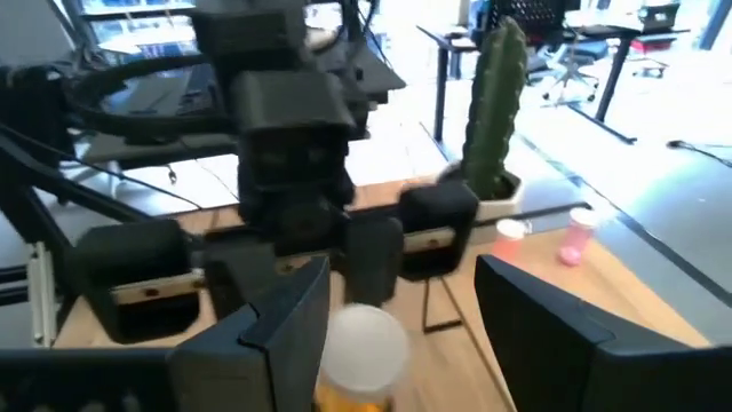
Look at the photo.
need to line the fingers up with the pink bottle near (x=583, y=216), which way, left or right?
Relative to my fingers, the pink bottle near (x=583, y=216) is on my right.
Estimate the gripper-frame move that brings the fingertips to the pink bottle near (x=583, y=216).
Measured from the fingertips in the tool frame, the pink bottle near (x=583, y=216) lies 20.4 centimetres to the right, 8.7 centimetres down and 25.3 centimetres forward.
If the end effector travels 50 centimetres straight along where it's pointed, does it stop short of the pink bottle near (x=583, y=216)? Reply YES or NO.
NO
